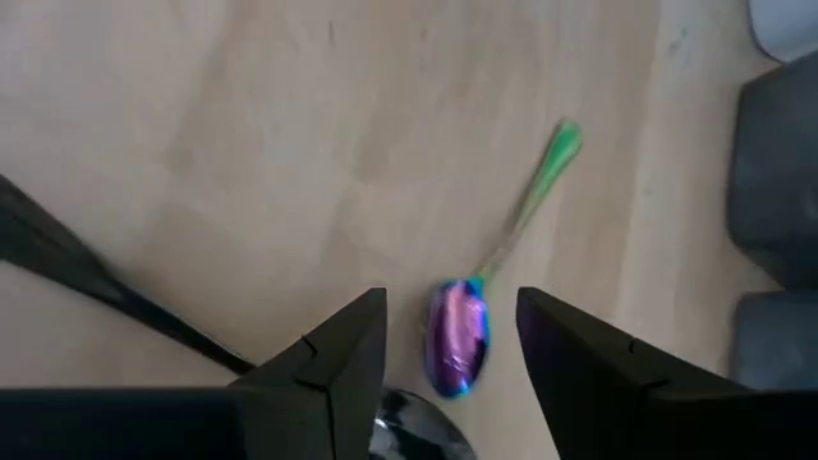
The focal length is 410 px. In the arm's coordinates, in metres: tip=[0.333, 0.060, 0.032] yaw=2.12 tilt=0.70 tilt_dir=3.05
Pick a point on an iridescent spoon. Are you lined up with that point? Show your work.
Iridescent spoon: at (455, 343)
Going straight down, the gripper lands at: (397, 303)
Gap right in the picture: about 0.014 m
Gap up in the picture: about -0.012 m
Picture right, in the arm's axes = (cos(yaw), sin(yaw)) = (cos(2.12), sin(2.12)) = (-0.522, 0.853)
Picture up, in the arm's axes = (-sin(yaw), cos(yaw)) = (-0.853, -0.522)
Move = gap right * picture right + gap up * picture up = 0.014 * (-0.522, 0.853) + (-0.012) * (-0.853, -0.522) = (0.003, 0.018) m
New position = tip + move = (0.333, 0.060) + (0.003, 0.018) = (0.336, 0.078) m
Length of the move = sqrt(0.003^2 + 0.018^2) = 0.018 m
Lined up (within 0.02 m)? 0.018 < 0.02, so yes
